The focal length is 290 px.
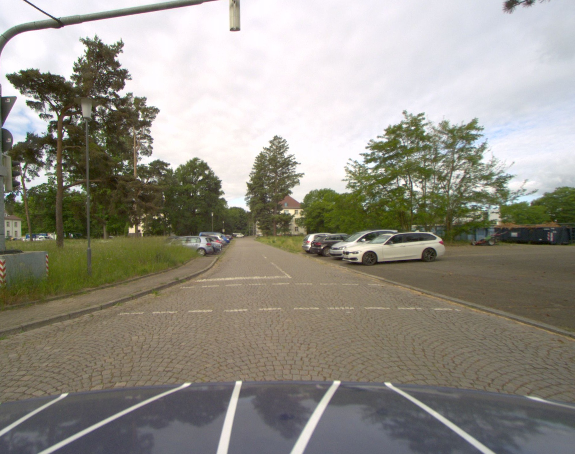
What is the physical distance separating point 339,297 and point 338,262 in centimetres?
953

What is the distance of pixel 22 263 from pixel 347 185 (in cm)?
2264

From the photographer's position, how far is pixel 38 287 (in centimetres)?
587

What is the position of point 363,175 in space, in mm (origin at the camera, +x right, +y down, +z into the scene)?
(5826, -4124, 24997)

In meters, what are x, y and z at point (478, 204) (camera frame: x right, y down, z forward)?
(12.82, -1.48, 22.77)

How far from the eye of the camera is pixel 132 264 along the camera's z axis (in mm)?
9955

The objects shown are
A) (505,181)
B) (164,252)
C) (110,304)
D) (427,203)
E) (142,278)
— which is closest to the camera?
(110,304)

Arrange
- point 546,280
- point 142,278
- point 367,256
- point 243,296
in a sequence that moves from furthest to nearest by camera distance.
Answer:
point 367,256, point 546,280, point 142,278, point 243,296

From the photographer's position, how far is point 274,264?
51.4 ft

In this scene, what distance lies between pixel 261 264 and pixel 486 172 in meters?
19.6

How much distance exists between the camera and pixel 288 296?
25.0ft

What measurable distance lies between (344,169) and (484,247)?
11.9 m

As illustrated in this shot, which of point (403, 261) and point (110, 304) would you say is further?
point (403, 261)

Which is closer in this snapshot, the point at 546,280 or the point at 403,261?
the point at 546,280

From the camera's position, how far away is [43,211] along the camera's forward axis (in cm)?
6652

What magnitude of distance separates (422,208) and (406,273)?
1546 centimetres

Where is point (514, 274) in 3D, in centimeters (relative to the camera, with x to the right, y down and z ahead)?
(764, 167, 1152)

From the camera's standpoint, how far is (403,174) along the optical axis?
71.5 feet

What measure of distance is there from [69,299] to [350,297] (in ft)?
23.2

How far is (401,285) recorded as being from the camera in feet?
32.8

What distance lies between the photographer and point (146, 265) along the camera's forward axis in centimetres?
1062

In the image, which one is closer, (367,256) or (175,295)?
(175,295)

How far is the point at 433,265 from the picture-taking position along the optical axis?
47.0ft
